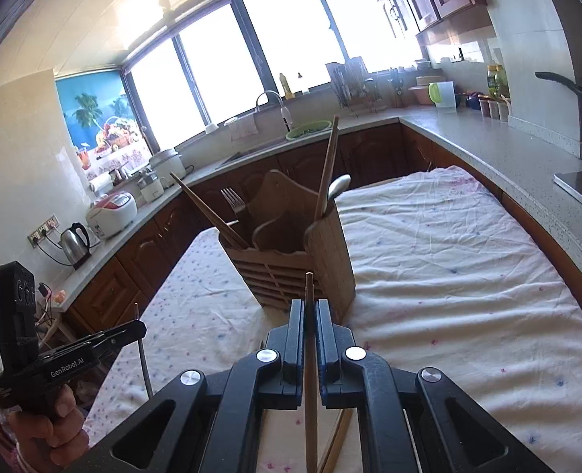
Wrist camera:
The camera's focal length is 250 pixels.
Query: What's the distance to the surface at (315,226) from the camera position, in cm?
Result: 24 centimetres.
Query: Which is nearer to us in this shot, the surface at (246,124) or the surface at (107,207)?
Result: The surface at (107,207).
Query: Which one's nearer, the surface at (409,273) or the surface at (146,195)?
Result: The surface at (409,273).
